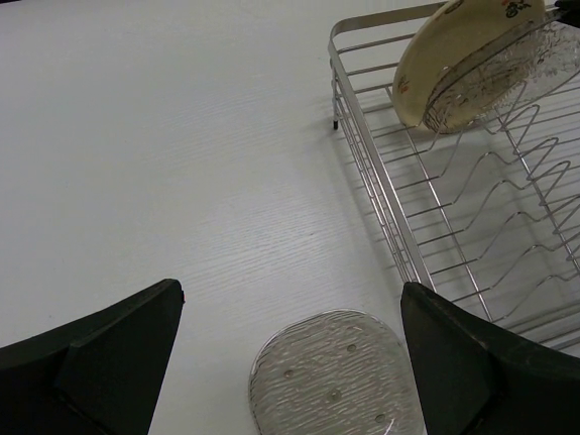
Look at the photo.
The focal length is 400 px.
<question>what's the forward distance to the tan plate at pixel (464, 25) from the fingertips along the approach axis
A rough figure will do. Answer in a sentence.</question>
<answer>Only counting the approach direction, the tan plate at pixel (464, 25) is forward of the fingertip plane by 29 centimetres.</answer>
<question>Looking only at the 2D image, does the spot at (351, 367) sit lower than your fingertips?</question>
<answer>Yes.</answer>
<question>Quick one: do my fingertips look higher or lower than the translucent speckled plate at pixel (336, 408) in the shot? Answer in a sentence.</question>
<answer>In the shot, the fingertips appear higher than the translucent speckled plate at pixel (336, 408).</answer>
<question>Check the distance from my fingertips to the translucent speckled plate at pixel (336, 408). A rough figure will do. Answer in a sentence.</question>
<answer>Distance from the claw tips to the translucent speckled plate at pixel (336, 408) is estimated at 24 centimetres.</answer>
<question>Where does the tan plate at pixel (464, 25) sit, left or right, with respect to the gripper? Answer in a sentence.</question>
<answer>The tan plate at pixel (464, 25) lies to the gripper's right.</answer>
